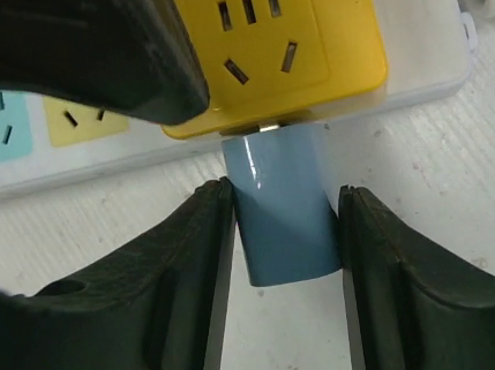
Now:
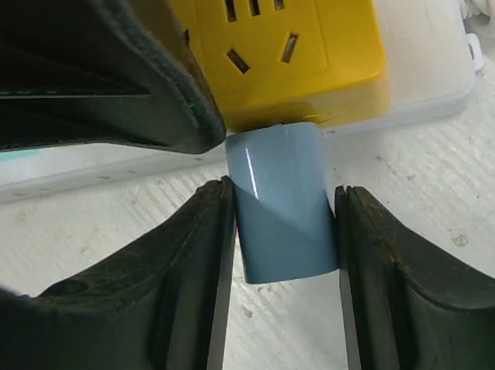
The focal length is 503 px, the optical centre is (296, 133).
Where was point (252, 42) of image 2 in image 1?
moved
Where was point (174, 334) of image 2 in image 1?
on the gripper
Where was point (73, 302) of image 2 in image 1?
on the gripper
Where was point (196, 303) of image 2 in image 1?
on the gripper
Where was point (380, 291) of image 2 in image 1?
on the gripper
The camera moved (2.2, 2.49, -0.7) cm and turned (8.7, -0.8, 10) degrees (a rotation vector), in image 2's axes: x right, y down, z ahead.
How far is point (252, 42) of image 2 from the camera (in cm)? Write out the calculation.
In image 1: it moved, so can't triangulate
Depth by eye ≈ 12.7 cm
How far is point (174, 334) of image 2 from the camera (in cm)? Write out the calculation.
In image 1: it moves with the camera, so can't triangulate
Depth by eye ≈ 7.6 cm
